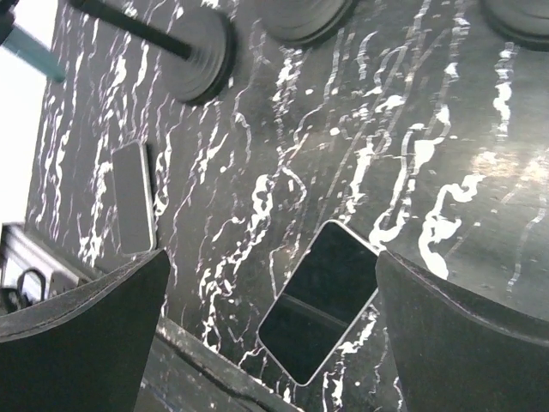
Q1. What depth does the camera see the phone at (329, 289) at, in m? Roughly is fine. Use a full sentence.
A1. From the viewpoint of this photo, the phone at (329, 289) is 0.32 m away.

Q2. would the phone at (329, 289) be more than 0.17 m across
Write 1 for yes and 0 for no.
A2. 0

